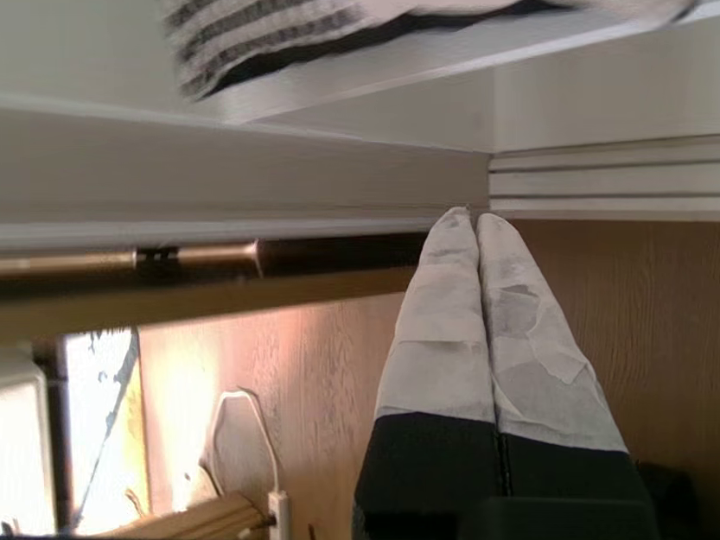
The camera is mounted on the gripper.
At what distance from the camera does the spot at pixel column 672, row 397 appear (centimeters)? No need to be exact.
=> 75 centimeters
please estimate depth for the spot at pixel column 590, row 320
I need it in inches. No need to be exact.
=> 33 inches
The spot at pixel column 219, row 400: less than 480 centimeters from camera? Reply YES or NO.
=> YES
